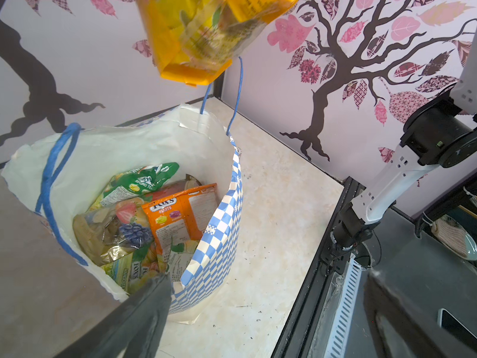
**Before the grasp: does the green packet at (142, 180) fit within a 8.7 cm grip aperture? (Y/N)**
Y

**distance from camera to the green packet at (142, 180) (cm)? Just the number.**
38.1

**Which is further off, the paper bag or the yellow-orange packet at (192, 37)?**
paper bag

